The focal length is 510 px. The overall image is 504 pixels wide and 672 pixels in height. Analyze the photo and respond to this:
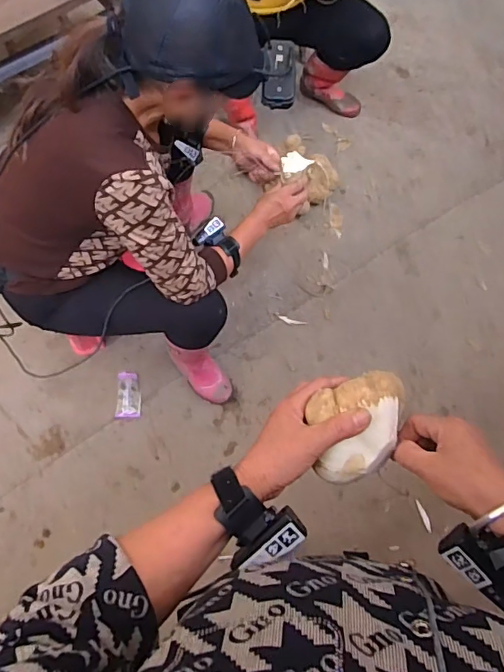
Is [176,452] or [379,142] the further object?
[379,142]

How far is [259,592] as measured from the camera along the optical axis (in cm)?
31.9

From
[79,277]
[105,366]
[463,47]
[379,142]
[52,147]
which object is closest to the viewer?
[52,147]

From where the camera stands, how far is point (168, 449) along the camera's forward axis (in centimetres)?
134.7

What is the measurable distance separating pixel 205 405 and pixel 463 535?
100.7 centimetres

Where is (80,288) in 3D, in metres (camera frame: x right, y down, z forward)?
(-0.357, -0.098, 1.056)

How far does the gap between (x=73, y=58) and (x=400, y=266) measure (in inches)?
43.99

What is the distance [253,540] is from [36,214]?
72.5cm

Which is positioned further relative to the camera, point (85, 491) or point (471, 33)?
point (471, 33)

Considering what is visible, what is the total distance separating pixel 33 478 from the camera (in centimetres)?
130.7

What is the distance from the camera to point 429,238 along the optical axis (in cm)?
157.5

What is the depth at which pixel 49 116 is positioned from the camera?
805mm

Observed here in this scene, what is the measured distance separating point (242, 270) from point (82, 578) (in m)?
1.191

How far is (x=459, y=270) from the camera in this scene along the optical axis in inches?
60.51

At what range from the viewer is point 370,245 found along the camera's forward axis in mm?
1579

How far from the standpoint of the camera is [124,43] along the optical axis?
0.703 m

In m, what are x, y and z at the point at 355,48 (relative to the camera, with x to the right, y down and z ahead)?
(0.287, -0.794, 1.409)

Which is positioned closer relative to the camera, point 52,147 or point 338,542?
point 52,147

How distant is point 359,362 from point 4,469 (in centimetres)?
98.8

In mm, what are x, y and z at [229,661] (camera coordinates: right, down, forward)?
(-12, 171, 267)

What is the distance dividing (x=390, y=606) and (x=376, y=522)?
3.426 ft

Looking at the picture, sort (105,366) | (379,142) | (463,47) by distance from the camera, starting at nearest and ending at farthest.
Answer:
(105,366), (379,142), (463,47)

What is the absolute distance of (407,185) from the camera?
1640mm
